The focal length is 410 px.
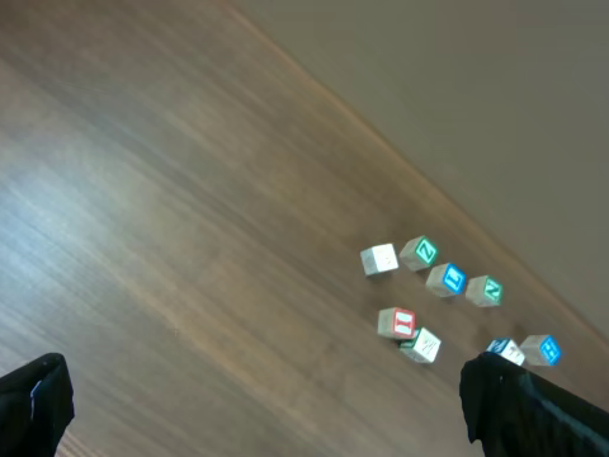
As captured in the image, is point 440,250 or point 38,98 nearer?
point 38,98

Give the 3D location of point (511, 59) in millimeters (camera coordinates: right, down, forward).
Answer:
(212, -174, 437)

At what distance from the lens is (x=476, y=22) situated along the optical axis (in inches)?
16.82

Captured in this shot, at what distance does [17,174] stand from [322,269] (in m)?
0.344

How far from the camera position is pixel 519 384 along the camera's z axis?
0.081 m

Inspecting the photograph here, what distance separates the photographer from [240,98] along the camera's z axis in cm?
52.6

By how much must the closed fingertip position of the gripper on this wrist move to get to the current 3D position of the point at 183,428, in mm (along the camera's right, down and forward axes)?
(-109, 158, 291)

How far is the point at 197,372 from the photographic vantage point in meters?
0.406

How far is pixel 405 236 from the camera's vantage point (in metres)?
0.565

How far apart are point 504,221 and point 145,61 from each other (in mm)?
526

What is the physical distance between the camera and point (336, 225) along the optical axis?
52.6 cm

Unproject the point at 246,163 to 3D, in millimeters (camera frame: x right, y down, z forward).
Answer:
(-71, -80, 500)

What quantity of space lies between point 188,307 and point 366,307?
0.700ft

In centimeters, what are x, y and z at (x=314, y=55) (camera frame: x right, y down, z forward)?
(1.2, -23.5, 56.0)

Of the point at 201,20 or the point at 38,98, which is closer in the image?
the point at 38,98

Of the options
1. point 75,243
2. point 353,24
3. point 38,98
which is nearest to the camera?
point 75,243

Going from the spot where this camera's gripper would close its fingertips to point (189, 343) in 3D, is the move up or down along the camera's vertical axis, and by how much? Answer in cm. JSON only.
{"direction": "down", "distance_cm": 8.3}

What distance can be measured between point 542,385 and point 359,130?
1.769 ft

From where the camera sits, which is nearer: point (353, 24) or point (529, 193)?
point (353, 24)

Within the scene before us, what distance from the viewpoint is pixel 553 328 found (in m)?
0.626

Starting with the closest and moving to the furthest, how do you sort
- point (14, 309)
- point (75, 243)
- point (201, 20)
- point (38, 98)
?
point (14, 309), point (75, 243), point (38, 98), point (201, 20)

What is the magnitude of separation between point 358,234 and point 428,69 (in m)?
0.212

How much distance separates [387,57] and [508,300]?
1.232 feet

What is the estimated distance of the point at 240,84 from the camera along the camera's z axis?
53.2 centimetres

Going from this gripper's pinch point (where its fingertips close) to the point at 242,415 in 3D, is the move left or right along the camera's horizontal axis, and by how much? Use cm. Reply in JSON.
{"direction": "left", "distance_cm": 5.5}

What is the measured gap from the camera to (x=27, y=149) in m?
0.403

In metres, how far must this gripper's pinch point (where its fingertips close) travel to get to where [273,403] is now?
0.366
